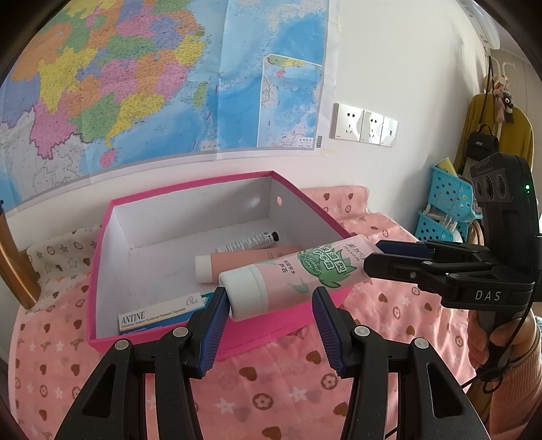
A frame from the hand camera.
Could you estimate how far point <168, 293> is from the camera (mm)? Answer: Approx. 262 mm.
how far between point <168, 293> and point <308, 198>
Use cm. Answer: Approx. 24.3 cm.
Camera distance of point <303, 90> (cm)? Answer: Approx. 32.3 cm.
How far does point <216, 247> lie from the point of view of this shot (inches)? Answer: Approx. 13.6 in.
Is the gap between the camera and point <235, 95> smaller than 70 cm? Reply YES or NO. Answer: YES.
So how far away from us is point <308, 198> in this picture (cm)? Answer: Approx. 29.8 cm.
